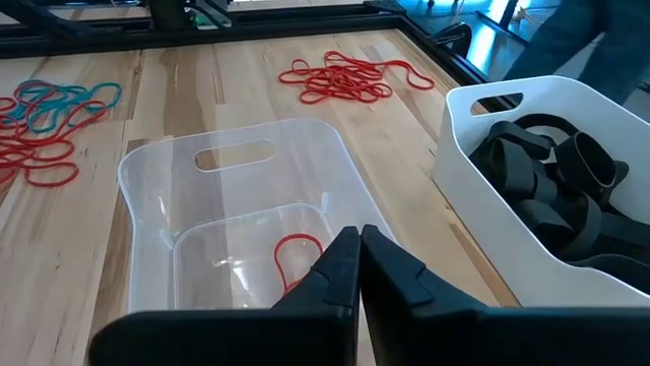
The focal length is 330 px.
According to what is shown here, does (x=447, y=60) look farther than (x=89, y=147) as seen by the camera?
Yes

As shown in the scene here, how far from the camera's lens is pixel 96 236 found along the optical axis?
9.95 inches

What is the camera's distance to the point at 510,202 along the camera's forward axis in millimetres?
237

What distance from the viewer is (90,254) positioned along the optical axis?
241 millimetres

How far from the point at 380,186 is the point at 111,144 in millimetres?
271

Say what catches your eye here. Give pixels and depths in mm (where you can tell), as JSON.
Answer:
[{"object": "red band", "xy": [297, 255]}, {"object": "white basket", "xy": [538, 173], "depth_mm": 246}, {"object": "clear basket", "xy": [245, 224]}]

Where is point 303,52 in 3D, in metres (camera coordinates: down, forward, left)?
(-0.196, 0.491, 0.042)

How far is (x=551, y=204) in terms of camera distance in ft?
0.776

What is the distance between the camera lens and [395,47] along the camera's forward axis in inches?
20.31

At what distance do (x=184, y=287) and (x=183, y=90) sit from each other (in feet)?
0.880

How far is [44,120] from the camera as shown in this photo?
0.349 meters

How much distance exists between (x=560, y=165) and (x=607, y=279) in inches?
4.81

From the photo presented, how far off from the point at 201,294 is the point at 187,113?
227 millimetres

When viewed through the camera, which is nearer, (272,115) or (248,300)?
(248,300)

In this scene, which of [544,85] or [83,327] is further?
[544,85]

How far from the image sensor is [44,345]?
19.8 cm

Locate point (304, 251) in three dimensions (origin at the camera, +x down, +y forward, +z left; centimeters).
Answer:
(5.2, 25.2, 2.1)

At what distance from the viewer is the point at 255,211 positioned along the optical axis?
0.905 feet
